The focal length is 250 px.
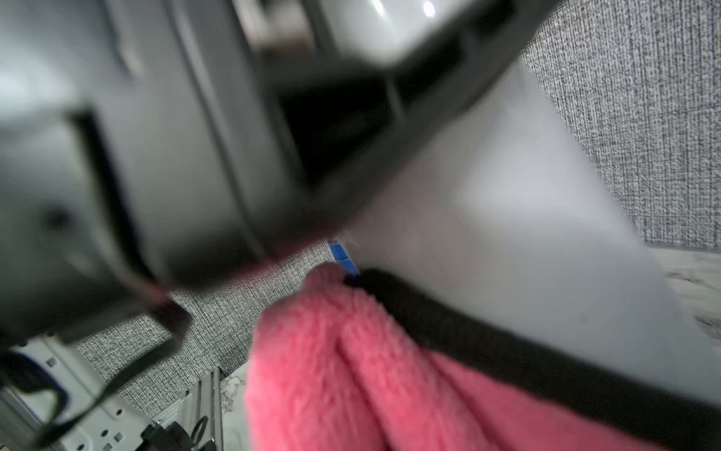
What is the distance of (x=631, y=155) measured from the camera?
1.352ft

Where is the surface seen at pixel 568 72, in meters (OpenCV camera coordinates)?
(0.373, -0.235, 0.431)

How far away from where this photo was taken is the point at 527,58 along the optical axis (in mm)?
470

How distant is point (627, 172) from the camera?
424mm

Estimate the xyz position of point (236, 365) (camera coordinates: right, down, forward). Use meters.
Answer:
(-0.290, 0.342, 0.633)

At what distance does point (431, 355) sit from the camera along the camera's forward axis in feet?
0.192

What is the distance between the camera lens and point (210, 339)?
1.998ft

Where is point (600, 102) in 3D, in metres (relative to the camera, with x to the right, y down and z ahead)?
(0.412, -0.180, 0.415)

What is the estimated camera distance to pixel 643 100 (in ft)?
1.238

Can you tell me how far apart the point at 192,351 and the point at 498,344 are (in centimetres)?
72.5

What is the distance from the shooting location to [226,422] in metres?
0.479

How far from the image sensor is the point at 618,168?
43.1 cm

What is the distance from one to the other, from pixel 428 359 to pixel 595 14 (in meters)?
0.572

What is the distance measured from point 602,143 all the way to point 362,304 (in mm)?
587

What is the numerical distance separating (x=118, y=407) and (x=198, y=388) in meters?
0.360

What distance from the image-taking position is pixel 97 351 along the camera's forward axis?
1.700 ft
